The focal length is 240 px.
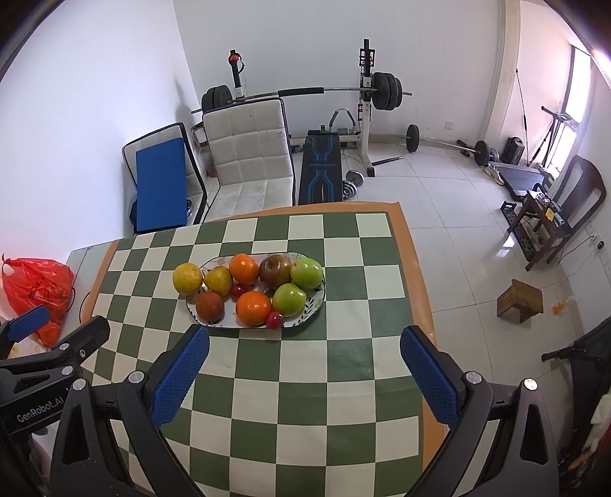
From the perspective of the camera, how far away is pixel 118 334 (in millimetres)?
414

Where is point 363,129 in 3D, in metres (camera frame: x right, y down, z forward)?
(0.508, -1.094, 1.739)

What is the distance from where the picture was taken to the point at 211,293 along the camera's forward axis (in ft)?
1.30

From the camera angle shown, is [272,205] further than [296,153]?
No

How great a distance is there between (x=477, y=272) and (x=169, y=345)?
62.66 inches

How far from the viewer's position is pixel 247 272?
1.380 feet

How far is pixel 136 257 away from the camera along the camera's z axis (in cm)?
54.5

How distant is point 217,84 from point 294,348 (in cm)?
222.0

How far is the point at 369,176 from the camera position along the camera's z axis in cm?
177.4

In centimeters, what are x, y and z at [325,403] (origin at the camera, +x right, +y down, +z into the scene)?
(3.5, 23.4, 32.8)

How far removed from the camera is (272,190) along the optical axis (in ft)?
3.61

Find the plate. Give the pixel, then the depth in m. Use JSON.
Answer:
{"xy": [297, 325], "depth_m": 0.411}

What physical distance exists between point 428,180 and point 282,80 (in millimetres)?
1510

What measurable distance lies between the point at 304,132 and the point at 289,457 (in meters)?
2.30

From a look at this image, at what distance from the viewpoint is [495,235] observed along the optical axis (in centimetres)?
134.3

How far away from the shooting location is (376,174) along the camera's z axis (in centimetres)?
179.3

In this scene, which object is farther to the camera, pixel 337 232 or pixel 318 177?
pixel 318 177

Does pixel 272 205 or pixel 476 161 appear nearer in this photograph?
pixel 272 205
